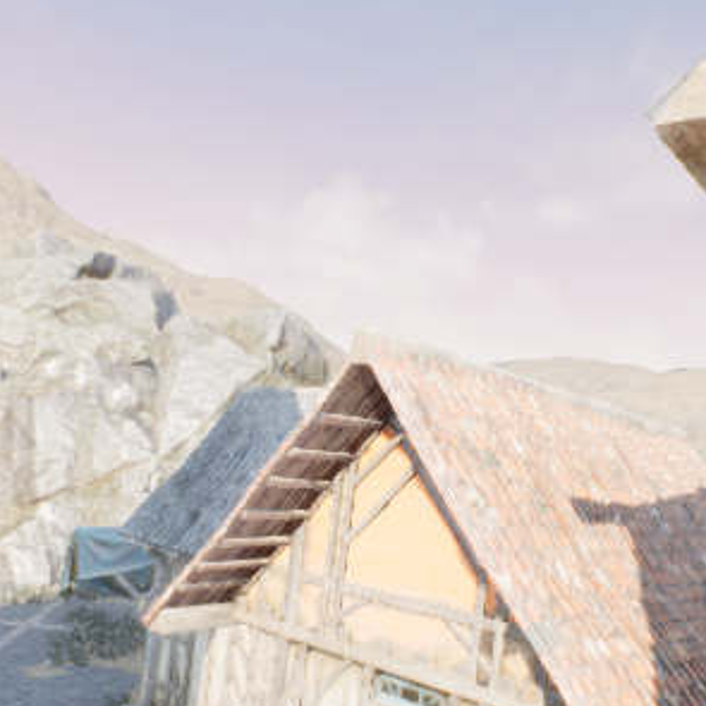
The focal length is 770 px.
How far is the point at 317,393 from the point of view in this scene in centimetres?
1437

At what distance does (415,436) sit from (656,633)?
9.71ft

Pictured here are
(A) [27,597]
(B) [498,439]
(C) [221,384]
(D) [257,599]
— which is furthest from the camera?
(C) [221,384]

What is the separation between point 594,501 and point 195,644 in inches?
297

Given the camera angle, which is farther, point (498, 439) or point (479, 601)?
point (498, 439)

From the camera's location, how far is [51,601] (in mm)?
22019

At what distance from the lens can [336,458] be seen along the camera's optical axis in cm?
743

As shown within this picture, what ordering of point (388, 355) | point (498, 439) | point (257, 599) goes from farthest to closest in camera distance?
point (257, 599)
point (498, 439)
point (388, 355)

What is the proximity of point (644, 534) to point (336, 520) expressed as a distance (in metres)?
3.73

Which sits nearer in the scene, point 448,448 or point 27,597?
point 448,448

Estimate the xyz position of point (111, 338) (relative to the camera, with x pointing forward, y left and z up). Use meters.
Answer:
(40.74, 12.72, 0.49)

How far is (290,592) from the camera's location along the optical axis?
25.7 feet

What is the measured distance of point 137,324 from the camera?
42737mm

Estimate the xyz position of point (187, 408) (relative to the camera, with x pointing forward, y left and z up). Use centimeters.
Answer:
(3646, 786, -284)

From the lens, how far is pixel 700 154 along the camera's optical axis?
12.4 feet

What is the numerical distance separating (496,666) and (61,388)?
34.4 m

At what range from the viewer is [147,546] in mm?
13020

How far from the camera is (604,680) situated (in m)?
5.26

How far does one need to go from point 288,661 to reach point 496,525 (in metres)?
3.43

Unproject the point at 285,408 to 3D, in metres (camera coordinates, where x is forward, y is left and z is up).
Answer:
(14.53, 1.27, -1.13)

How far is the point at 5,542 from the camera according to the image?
33197 millimetres

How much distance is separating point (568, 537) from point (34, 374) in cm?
3643

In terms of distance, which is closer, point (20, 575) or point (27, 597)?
point (27, 597)
